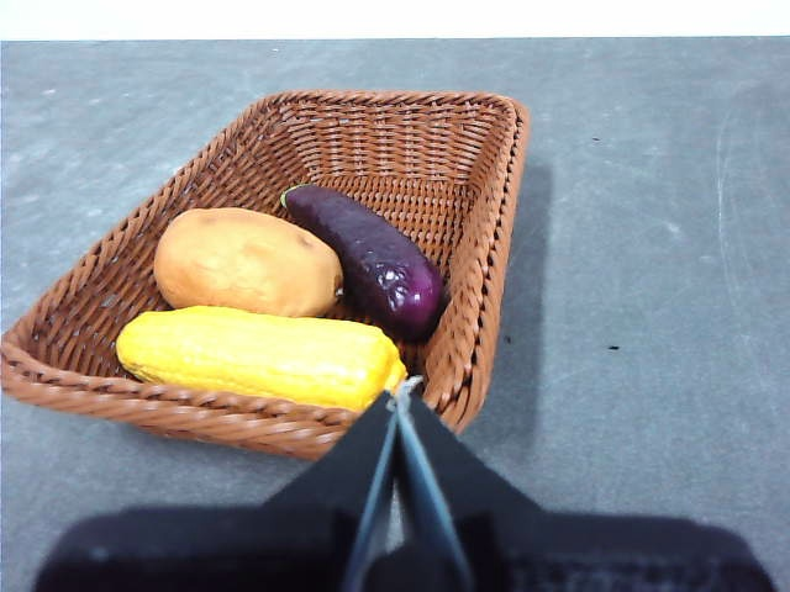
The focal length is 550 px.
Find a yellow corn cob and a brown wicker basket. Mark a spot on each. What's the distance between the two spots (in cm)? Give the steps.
Yellow corn cob: at (327, 363), depth ≈ 21.3 cm
Brown wicker basket: at (435, 159), depth ≈ 39.6 cm
Difference in the image plane ≈ 13.3 cm
Depth difference = 39.6 - 21.3 = 18.3 cm
Straight-line distance = √(difference in the image plane² + depth difference²) = √(13.3² + 18.3²) = 22.6 cm
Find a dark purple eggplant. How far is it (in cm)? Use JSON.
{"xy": [390, 280], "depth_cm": 25.8}
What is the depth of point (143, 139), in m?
0.506
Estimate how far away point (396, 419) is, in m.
0.110
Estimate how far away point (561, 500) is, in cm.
22.2
